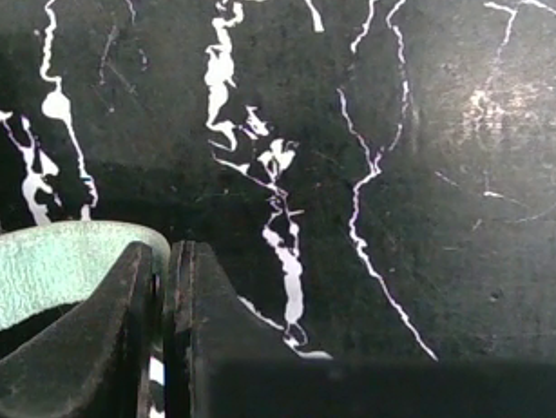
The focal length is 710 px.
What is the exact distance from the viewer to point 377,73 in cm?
15.1

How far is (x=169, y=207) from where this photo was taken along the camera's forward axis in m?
0.169

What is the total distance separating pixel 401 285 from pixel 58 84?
92 millimetres

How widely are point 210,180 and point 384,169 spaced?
0.129 ft

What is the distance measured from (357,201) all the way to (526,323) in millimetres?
47

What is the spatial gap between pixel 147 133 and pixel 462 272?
7.8 centimetres

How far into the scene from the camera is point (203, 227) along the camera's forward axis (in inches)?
6.70

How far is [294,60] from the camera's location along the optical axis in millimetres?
152

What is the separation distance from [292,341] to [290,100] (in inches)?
2.40

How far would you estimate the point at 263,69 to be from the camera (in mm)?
154

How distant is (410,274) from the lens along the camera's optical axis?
0.168 metres

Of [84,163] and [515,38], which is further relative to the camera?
[84,163]

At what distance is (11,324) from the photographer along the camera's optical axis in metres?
0.174

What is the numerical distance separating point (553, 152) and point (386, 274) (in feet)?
0.146

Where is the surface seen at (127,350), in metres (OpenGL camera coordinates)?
(-0.020, -0.018, -0.092)

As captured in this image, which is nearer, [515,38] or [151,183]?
[515,38]

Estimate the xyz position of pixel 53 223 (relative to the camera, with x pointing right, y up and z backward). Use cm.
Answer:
(-5.5, -0.4, -17.0)

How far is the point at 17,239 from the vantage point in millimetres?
166

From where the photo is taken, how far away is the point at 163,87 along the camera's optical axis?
158 mm

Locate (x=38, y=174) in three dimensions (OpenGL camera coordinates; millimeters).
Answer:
(-59, 8, -171)
